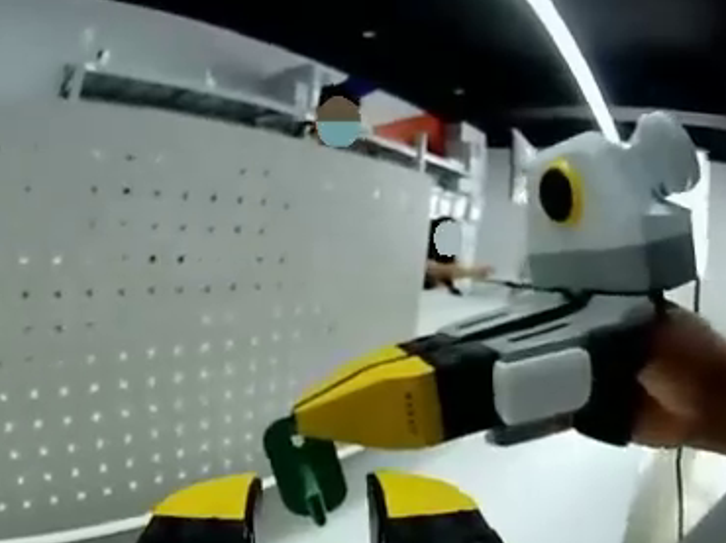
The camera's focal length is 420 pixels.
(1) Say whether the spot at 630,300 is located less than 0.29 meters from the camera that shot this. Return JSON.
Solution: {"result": true}
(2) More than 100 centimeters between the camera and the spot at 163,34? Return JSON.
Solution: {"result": true}
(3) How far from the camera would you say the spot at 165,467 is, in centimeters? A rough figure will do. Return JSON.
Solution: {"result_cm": 32}
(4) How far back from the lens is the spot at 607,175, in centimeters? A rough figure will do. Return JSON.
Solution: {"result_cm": 14}
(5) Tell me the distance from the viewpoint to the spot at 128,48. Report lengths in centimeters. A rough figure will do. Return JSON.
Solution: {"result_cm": 219}
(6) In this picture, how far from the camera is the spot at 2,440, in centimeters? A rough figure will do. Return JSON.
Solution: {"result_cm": 21}
